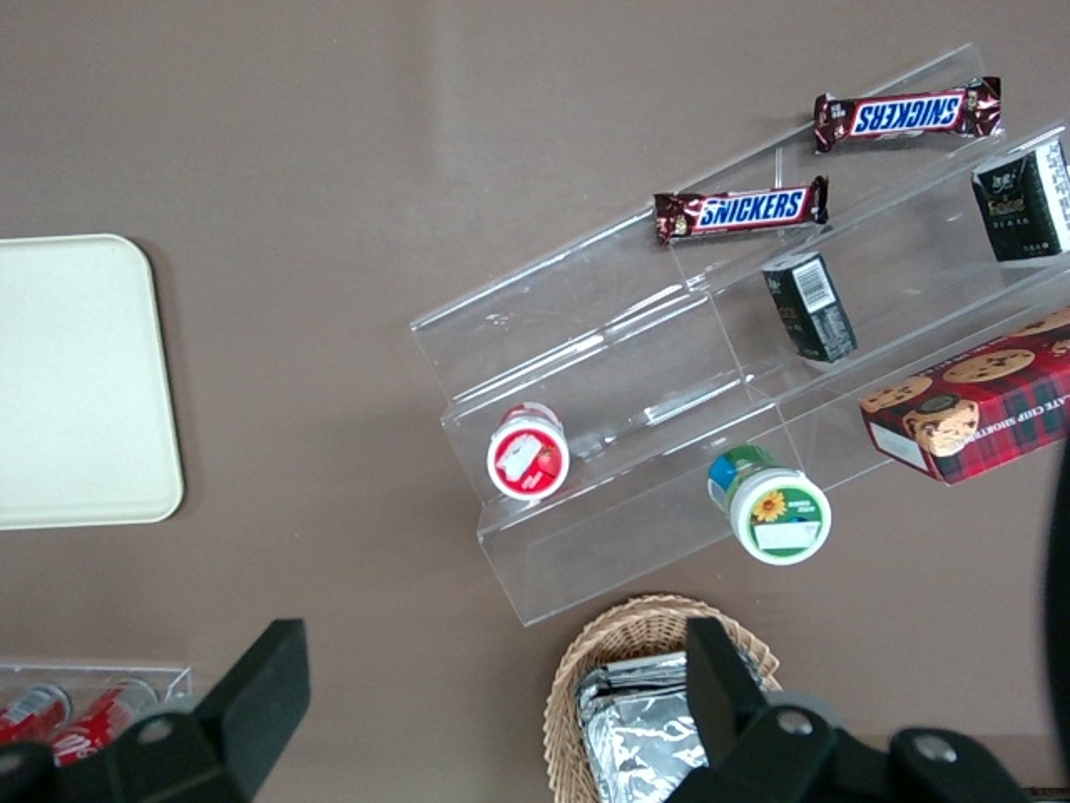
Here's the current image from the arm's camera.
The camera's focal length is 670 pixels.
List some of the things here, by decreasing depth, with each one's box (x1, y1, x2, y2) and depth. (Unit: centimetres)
1. wicker basket: [543, 596, 781, 803], 59.4 cm
2. clear plastic tiered shelf: [411, 125, 1070, 624], 56.7 cm
3. clear plastic bin: [411, 45, 1001, 403], 56.1 cm
4. clear plastic bin: [712, 162, 1065, 402], 54.9 cm
5. silver foil package: [577, 651, 767, 803], 51.7 cm
6. chocolate bar: [654, 176, 828, 244], 50.1 cm
7. small black box: [762, 253, 858, 363], 43.8 cm
8. white tub with red lid: [487, 403, 570, 500], 40.3 cm
9. white tub with green label: [707, 445, 831, 565], 35.5 cm

